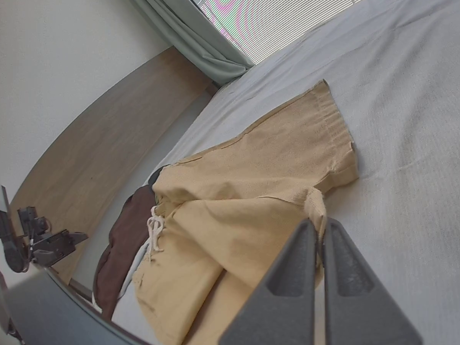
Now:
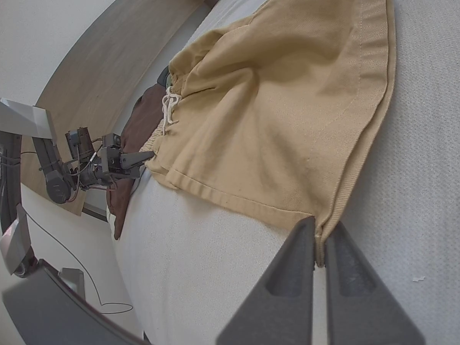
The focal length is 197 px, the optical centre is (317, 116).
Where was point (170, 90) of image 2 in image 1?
[155, 211]
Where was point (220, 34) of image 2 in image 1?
[192, 197]
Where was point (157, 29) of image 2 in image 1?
[156, 117]
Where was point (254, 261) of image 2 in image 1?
out of view
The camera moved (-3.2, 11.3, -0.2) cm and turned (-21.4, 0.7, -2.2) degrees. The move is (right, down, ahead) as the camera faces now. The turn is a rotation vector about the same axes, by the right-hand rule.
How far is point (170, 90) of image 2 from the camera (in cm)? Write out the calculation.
In image 1: (155, 211)
Lens distortion: too large to triangulate
Estimated depth ≈ 36.3 cm
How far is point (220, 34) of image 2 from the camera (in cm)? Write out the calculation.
In image 1: (192, 197)
Lens distortion: too large to triangulate
Estimated depth ≈ 22.0 cm
